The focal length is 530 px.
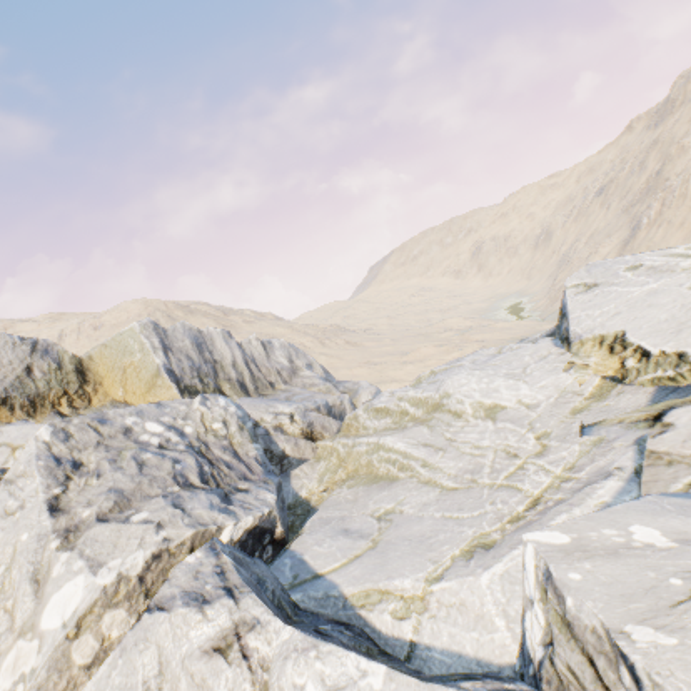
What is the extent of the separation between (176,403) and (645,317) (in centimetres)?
1164

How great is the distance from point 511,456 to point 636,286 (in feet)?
17.5

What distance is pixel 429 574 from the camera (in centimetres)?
816

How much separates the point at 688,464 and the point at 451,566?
361 centimetres

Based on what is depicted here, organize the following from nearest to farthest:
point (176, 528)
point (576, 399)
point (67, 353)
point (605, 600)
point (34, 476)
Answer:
point (605, 600), point (176, 528), point (34, 476), point (576, 399), point (67, 353)

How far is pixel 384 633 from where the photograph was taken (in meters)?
8.08

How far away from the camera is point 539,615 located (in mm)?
5516

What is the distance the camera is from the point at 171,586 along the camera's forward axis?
23.6ft

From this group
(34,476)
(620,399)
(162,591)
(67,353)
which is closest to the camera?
(162,591)

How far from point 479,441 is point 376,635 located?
4539mm

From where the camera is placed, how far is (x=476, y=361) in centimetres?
1549

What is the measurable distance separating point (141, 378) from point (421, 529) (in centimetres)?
1373

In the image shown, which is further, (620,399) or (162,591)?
(620,399)

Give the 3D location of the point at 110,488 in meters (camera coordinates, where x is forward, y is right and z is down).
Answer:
(9.90, -4.40, 2.62)

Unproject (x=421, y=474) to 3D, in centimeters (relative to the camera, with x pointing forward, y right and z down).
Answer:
(1167, 149, 261)

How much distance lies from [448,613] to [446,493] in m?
3.09

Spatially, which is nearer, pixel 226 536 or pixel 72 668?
pixel 72 668

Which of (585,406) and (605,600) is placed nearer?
(605,600)

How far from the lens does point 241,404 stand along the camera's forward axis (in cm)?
1841

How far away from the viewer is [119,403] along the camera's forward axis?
18.8 meters

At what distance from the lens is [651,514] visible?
589 cm

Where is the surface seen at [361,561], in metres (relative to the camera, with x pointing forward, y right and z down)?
(9.47, 0.20, 3.55)

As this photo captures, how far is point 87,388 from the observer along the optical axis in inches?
783
